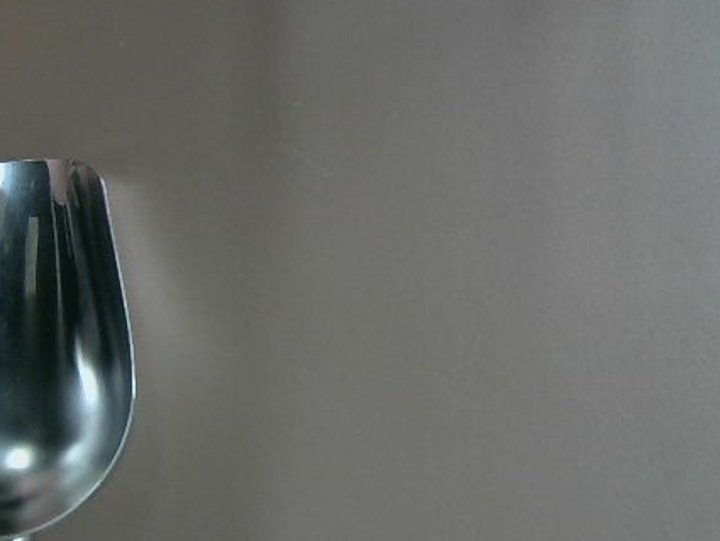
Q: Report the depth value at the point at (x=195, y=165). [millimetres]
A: 331 millimetres
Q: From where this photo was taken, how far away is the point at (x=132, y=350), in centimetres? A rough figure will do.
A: 33 centimetres
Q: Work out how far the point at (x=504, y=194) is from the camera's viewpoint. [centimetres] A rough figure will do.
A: 33 centimetres
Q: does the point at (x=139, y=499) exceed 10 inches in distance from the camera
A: yep
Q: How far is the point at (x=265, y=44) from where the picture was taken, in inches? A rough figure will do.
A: 13 inches
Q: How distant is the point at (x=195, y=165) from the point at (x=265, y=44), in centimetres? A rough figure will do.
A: 6 centimetres
